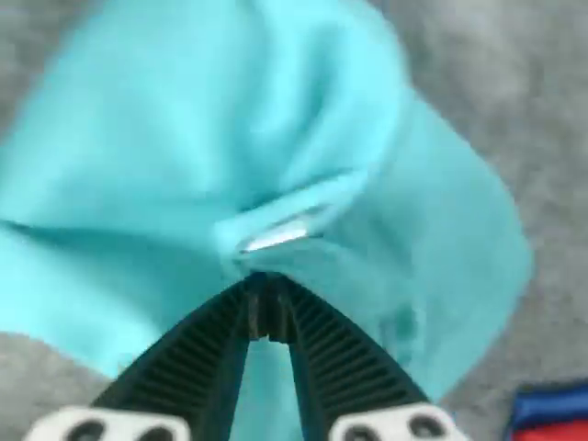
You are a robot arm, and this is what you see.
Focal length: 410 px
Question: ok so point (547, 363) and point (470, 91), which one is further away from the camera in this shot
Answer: point (547, 363)

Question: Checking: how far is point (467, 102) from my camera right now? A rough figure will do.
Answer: approximately 6 inches

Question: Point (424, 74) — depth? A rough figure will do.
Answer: approximately 6 inches

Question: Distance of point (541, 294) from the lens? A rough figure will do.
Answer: approximately 7 inches

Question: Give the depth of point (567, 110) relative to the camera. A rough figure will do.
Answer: approximately 6 inches

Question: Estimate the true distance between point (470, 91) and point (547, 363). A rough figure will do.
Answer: approximately 5 inches

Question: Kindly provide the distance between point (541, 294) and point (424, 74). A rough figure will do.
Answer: approximately 4 inches

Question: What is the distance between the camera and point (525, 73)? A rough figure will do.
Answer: approximately 6 inches

